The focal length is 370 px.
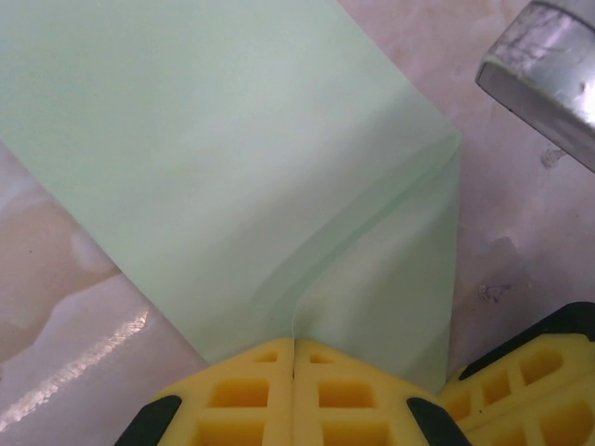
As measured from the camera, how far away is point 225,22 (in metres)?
0.101

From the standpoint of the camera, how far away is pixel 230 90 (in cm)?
9.9

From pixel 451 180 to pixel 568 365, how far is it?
0.058 metres

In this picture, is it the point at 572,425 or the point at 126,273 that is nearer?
the point at 572,425

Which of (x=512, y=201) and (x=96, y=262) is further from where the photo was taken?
(x=512, y=201)

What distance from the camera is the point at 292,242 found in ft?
0.324

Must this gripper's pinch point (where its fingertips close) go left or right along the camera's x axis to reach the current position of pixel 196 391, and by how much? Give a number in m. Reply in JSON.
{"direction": "left", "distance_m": 0.018}

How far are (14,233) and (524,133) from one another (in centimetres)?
15.1

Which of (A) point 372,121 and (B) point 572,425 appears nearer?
(B) point 572,425

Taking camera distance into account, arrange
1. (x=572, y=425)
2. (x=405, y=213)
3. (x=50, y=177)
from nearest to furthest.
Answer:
1. (x=572, y=425)
2. (x=50, y=177)
3. (x=405, y=213)

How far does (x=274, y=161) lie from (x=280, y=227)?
18 millimetres

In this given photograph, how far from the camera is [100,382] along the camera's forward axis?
85 millimetres

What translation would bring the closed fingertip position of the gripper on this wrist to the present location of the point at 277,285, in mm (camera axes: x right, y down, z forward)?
(-4, -19, 3)

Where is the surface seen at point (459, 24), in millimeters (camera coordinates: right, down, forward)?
(56, -67, 120)

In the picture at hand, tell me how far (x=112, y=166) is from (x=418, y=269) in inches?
3.46

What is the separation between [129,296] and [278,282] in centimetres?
3.7

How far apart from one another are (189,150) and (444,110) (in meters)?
0.080

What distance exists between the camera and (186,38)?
97mm

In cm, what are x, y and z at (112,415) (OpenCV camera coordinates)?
(-4.2, 4.5, 8.5)

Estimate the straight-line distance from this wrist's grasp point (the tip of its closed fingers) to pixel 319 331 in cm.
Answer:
1.0

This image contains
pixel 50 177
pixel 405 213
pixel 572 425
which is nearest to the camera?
pixel 572 425

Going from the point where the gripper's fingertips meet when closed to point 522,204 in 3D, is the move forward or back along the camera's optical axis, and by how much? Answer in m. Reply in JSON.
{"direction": "forward", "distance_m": 0.025}

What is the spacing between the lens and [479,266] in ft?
0.370

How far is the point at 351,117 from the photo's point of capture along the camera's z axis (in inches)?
4.21

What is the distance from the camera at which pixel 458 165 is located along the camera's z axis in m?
0.114

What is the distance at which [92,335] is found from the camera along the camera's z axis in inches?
3.36

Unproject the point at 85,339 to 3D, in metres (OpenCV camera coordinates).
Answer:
(-0.048, 0.027, 0.085)
